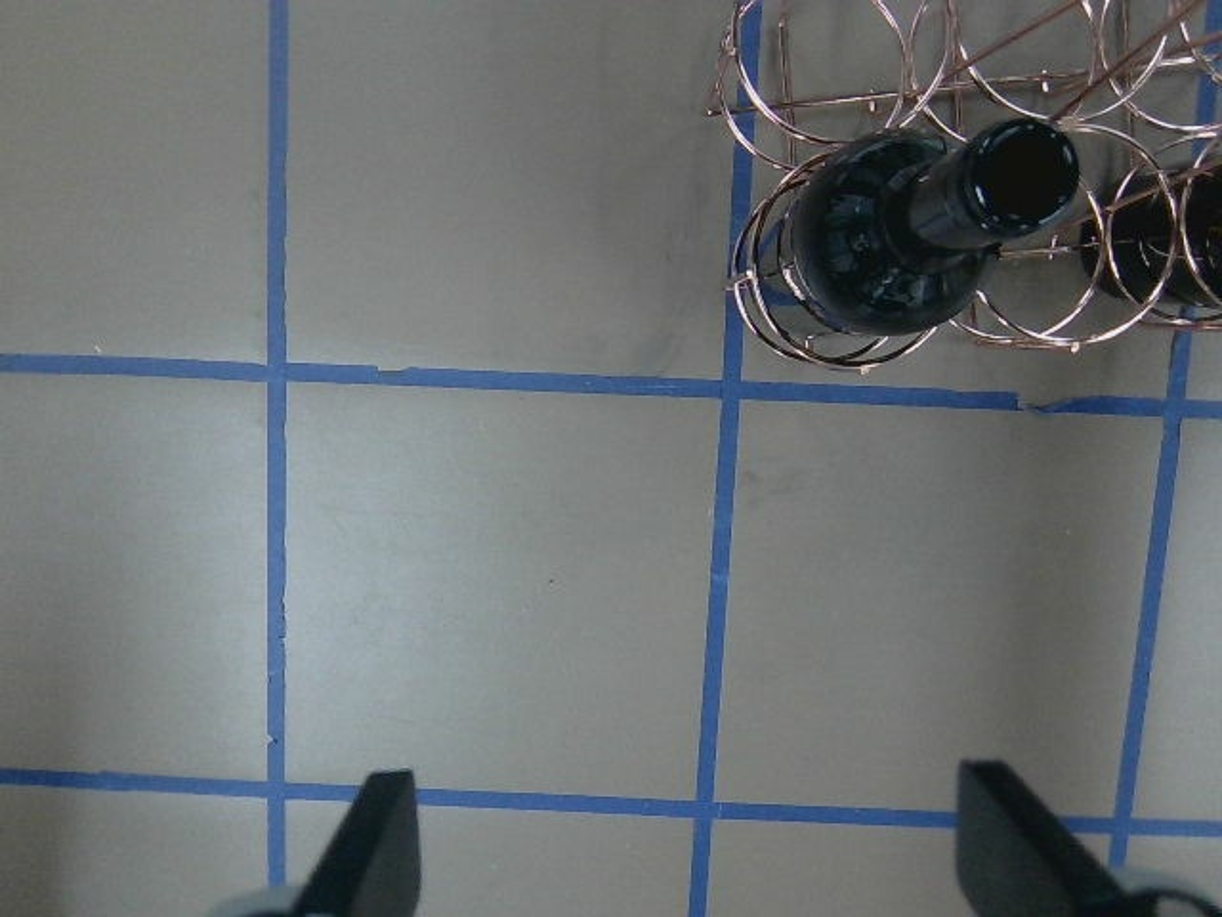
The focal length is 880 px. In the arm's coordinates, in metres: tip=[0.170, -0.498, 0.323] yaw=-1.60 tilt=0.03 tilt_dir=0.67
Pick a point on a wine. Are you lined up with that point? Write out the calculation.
Wine: at (898, 228)
Where the gripper would land: (651, 524)
Error right in the picture: about 0.075 m
Error up in the picture: about 0.121 m
Picture right, in the arm's axes = (cos(yaw), sin(yaw)) = (cos(-1.60), sin(-1.60)) = (-0.029, -1.000)
Picture up, in the arm's axes = (-sin(yaw), cos(yaw)) = (1.000, -0.029)
Move = error right * picture right + error up * picture up = 0.075 * (-0.029, -1.000) + 0.121 * (1.000, -0.029) = (0.119, -0.079) m
Target = tip + move = (0.170, -0.498) + (0.119, -0.079) = (0.289, -0.577) m
Distance to move = sqrt(0.119^2 + (-0.079)^2) = 0.143 m
Lined up (within 0.02 m)? 0.143 >= 0.02, so no
